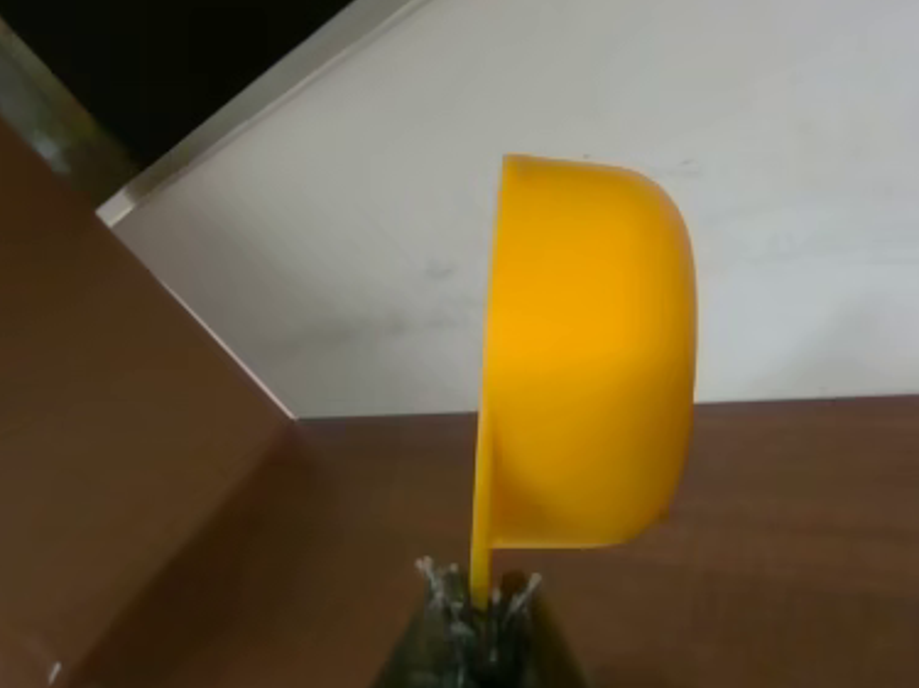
Q1. How much left-right adjustment before the fingers are lined up with the scoop at (x=582, y=356) (centimetres)? Use signs: + is right.
A1. 1.0

Q2. please estimate depth for the scoop at (x=582, y=356)
Answer in centimetres.
A2. 9.4

Q3. Which way, up or down in the wrist camera picture, should the jaws move so they point straight at the scoop at (x=582, y=356)?
A3. up

